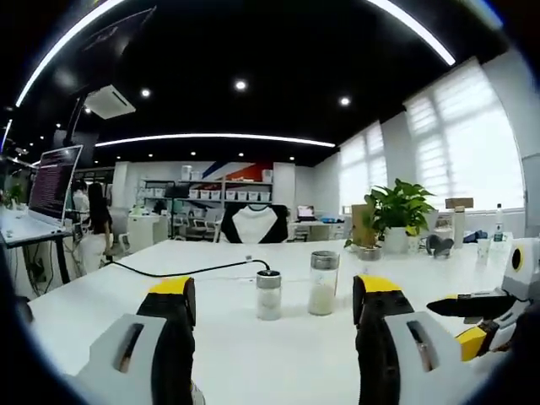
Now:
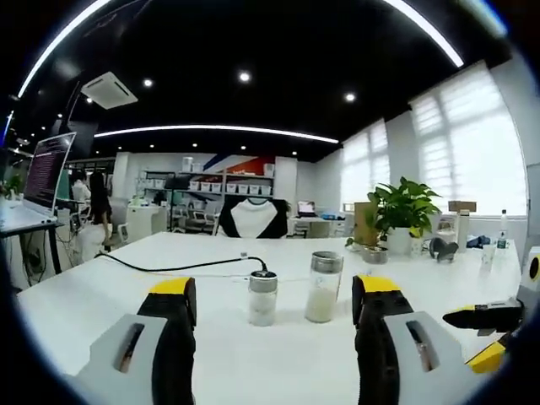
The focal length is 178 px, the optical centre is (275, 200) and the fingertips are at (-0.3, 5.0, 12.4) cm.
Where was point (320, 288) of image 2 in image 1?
[320, 284]
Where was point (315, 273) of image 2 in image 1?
[314, 271]
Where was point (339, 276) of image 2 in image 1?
[336, 272]
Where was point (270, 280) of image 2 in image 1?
[275, 278]
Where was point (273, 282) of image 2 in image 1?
[278, 279]
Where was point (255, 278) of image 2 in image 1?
[261, 277]
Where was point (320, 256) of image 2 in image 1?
[319, 254]
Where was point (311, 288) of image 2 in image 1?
[312, 286]
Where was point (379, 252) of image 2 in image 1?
[374, 250]
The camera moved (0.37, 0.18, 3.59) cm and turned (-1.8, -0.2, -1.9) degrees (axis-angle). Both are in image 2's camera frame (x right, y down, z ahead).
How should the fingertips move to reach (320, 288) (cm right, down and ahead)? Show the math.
Match in image 1: (320, 284)
Lens distortion: too large to triangulate
Depth by eye ≈ 25.0 cm
Right of the camera ≈ 7.0 cm
Down from the camera ≈ 13.8 cm
Offset = (right, down, depth) − fingertips = (7.0, 13.8, 25.0) − (-0.3, 5.0, 12.4) = (7.3, 8.8, 12.6) cm
Would the fingertips close on that exact spot? no
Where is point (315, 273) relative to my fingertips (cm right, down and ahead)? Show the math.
Match in image 1: (314, 271)
Lens distortion: small
Corrected for the turn = (314, 271) rotated by (1.8, 0.2, 1.9) degrees = (312, 266)
Shift in y = 266 − 273 = -7 px, too small to triangulate
Depth by eye ≈ 25.9 cm
Right of the camera ≈ 6.2 cm
Down from the camera ≈ 11.5 cm
Offset = (right, down, depth) − fingertips = (6.2, 11.5, 25.9) − (-0.3, 5.0, 12.4) = (6.5, 6.5, 13.5) cm
Would the fingertips close on that exact spot? no
